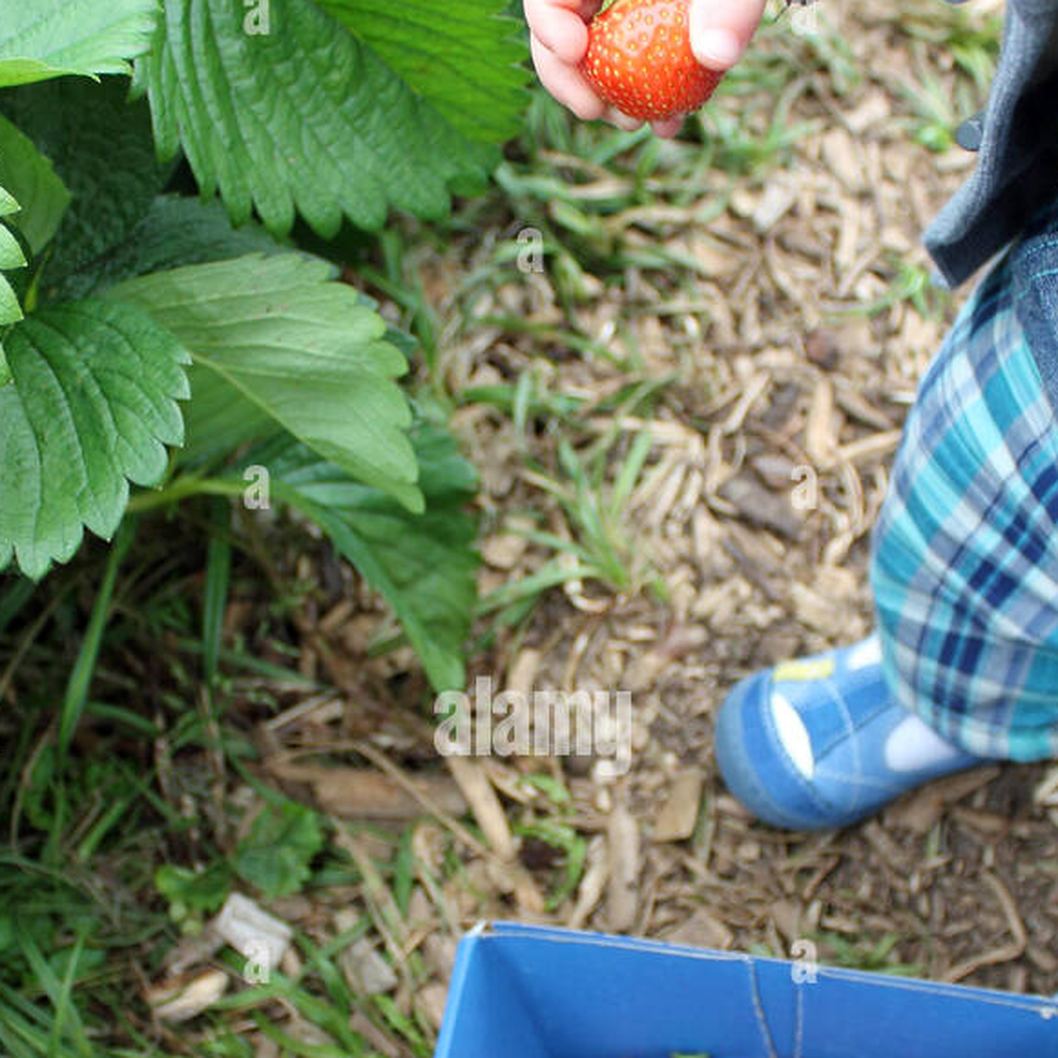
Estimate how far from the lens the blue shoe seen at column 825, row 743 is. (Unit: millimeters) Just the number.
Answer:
644
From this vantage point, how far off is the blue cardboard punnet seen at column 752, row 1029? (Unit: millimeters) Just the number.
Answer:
607
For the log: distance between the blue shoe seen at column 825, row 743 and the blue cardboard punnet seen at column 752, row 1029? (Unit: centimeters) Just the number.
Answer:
9.3
